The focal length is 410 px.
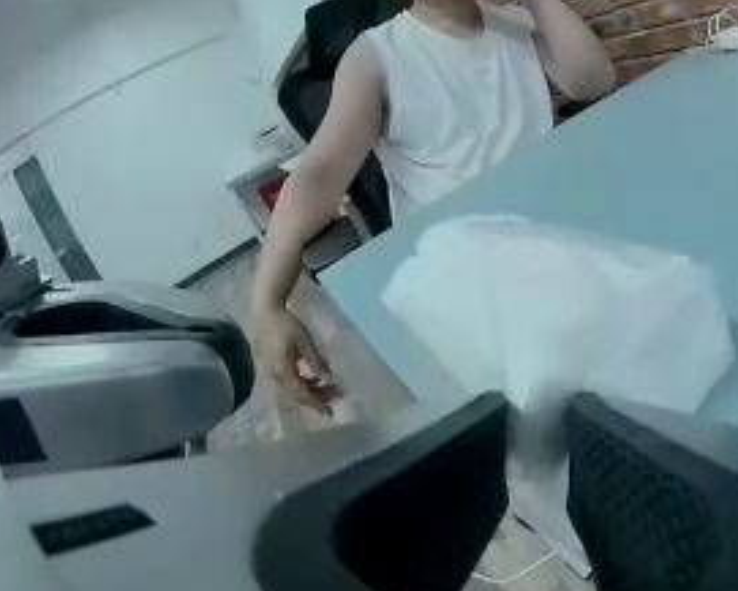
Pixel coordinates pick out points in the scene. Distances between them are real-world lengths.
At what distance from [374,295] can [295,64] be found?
3.499 meters

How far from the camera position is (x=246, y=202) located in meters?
4.159

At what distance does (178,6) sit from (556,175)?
15.376 ft

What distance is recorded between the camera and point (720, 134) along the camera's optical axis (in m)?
0.245

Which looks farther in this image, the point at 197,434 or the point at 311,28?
the point at 311,28

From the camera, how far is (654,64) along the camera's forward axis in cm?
62.8

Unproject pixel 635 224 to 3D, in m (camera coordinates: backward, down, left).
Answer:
(-0.226, -0.041, -0.169)

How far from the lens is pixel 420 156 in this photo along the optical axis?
2.250ft

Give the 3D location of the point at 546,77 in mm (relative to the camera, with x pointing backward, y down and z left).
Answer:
(-655, -409, -311)

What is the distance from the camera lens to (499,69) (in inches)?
24.46

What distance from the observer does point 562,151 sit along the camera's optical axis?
397 mm

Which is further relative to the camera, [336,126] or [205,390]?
[336,126]

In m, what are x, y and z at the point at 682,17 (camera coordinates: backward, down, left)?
(-0.508, -0.526, -0.559)

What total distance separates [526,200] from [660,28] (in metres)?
0.650

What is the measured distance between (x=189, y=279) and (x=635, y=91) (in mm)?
4525

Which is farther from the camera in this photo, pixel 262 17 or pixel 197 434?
pixel 262 17

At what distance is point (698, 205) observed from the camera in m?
0.200

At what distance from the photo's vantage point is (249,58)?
3887 millimetres

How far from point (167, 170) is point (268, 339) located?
4.143m

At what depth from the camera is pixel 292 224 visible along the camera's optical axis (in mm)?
647

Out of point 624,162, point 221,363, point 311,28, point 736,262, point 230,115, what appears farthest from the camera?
point 230,115

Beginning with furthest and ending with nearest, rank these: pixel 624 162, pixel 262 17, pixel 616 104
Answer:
pixel 262 17 → pixel 616 104 → pixel 624 162

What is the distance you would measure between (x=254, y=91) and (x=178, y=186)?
1.175 metres
